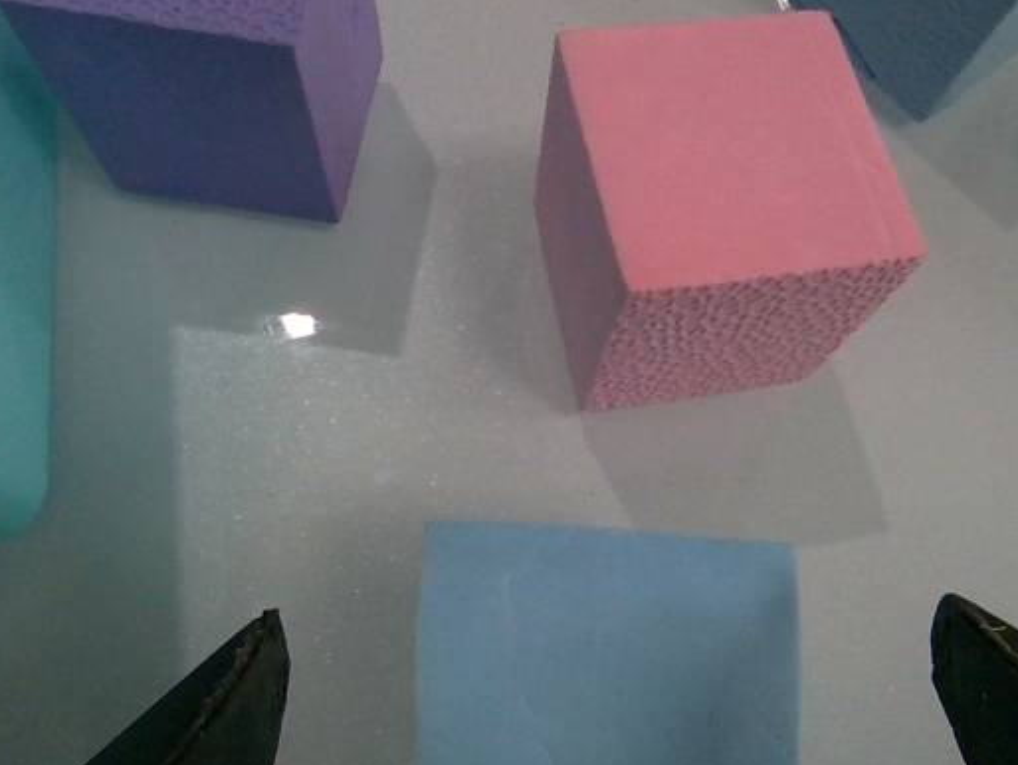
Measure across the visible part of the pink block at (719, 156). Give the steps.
Physical size: about 8.2 cm
Edges: (701, 22), (752, 389)
Apparent size = sqrt((752 - 701)^2 + (389 - 22)^2) = 371 px
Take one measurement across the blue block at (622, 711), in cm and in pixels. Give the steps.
Physical size: about 5.4 cm
Edges: (416, 711), (799, 711)
Apparent size = 799 - 416 = 383 px
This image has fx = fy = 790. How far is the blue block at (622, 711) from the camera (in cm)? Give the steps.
Distance from the camera = focal length * physical size / apparent size = 790 * 5.4 / 383 = 11.1 cm
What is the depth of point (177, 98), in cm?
16.6
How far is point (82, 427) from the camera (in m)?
0.186
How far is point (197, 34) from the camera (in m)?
0.149
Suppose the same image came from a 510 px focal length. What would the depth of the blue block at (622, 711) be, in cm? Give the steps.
Distance from the camera = focal length * physical size / apparent size = 510 * 5.4 / 383 = 7.2 cm
